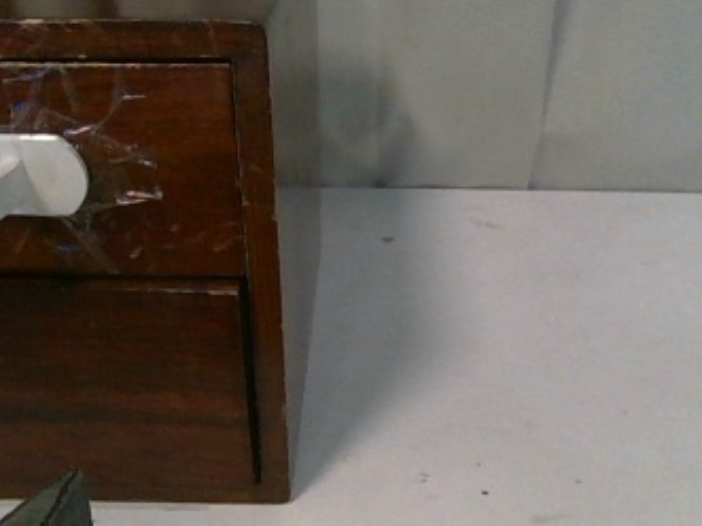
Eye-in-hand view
[request] how much do we shift the wrist sideways to center the fingers on the closed drawer located at 172,121
Use cm. A rough figure will do.
[reply] Should be 7 centimetres to the left.
[request] Is the closed drawer located at 172,121 beyond where the jaws end up after a 47 centimetres advance along their pointing direction? Answer yes or no.
[reply] No.
